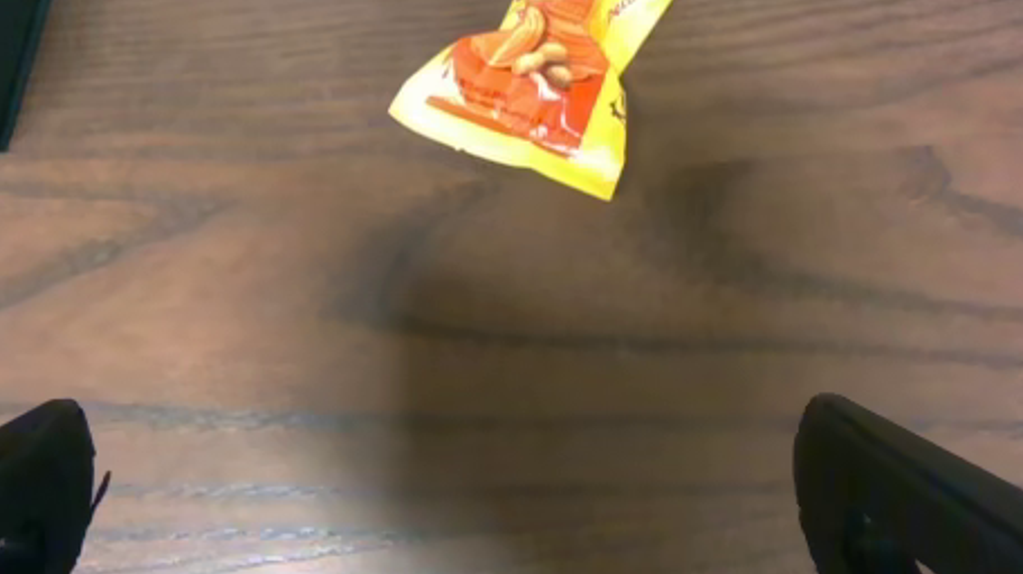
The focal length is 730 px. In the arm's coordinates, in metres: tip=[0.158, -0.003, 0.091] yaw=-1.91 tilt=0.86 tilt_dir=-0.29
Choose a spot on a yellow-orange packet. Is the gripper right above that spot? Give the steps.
Yellow-orange packet: at (517, 93)
Spot straight below the gripper: (453, 485)
Offset right in the picture ≈ 0.019 m
Offset up in the picture ≈ 0.097 m
Picture right, in the arm's axes = (cos(yaw), sin(yaw)) = (cos(-1.91), sin(-1.91)) = (-0.333, -0.943)
Picture up, in the arm's axes = (-sin(yaw), cos(yaw)) = (0.943, -0.333)
Move = offset right · picture right + offset up · picture up = 0.019 · (-0.333, -0.943) + 0.097 · (0.943, -0.333) = (0.085, -0.050) m
Target = tip + move = (0.158, -0.003) + (0.085, -0.050) = (0.243, -0.053) m
Distance to move = √(0.085² + (-0.050)²) = 0.099 m
Lined up (within 0.02 m)? 0.099 ≥ 0.02, so no
